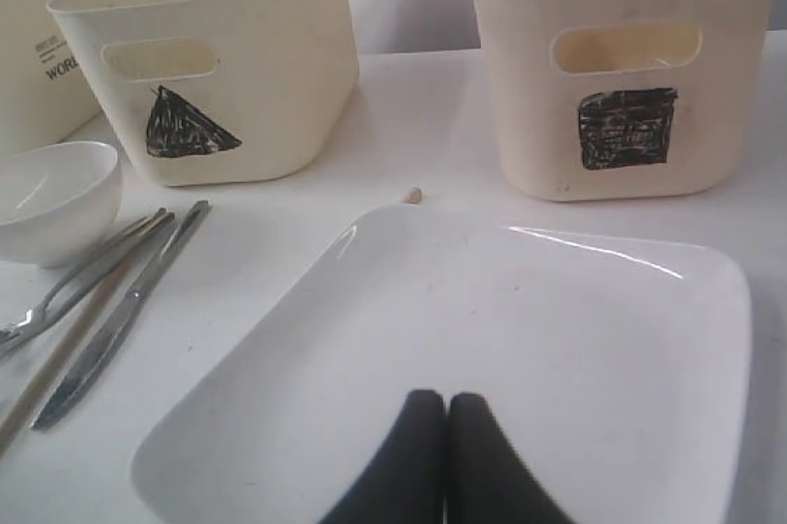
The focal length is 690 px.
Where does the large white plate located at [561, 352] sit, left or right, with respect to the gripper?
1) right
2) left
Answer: 1) right
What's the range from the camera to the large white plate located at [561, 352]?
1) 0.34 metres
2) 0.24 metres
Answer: 1) 0.34 metres
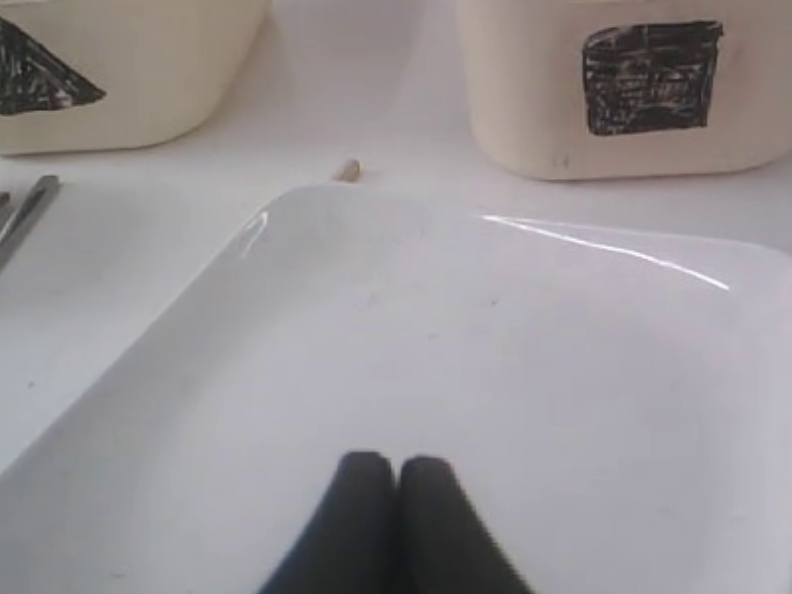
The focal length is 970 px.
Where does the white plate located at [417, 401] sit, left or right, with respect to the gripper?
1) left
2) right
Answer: 2) right
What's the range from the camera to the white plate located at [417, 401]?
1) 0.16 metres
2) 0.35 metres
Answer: 2) 0.35 metres
